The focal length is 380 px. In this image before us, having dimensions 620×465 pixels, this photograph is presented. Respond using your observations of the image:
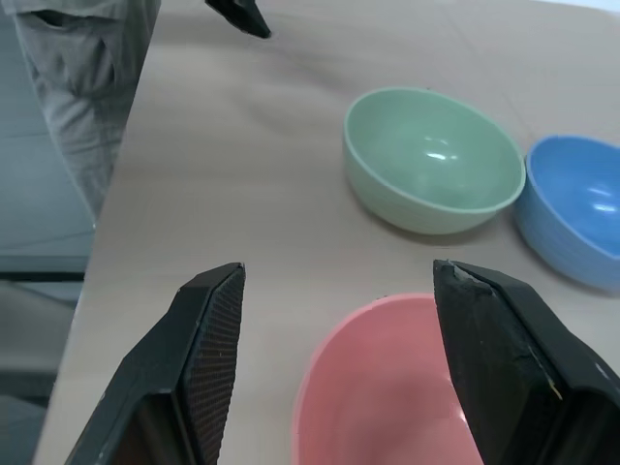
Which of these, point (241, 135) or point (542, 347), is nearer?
point (542, 347)

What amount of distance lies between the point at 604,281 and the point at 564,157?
111 millimetres

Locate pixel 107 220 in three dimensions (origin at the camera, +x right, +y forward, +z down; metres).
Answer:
(-0.133, 0.255, -0.008)

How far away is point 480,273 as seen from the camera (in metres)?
0.080

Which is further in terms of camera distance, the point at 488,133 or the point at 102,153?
the point at 102,153

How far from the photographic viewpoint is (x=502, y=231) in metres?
0.300

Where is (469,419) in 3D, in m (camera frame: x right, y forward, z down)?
(0.034, 0.079, 0.039)

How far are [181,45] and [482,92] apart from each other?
1.085ft

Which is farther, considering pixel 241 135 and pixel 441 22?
pixel 441 22

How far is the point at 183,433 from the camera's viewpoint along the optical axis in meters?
0.060

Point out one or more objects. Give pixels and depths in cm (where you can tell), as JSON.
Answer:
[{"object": "pink bowl", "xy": [387, 388]}, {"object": "green bowl", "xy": [433, 160], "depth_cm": 32.6}]

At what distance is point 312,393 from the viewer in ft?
0.492

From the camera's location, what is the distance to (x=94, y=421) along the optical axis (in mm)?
56

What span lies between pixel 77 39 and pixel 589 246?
2.466 ft

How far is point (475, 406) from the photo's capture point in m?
0.076

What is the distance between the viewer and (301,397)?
14.3 cm

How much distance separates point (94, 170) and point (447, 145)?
755 millimetres

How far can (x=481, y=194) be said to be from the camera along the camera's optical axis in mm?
283
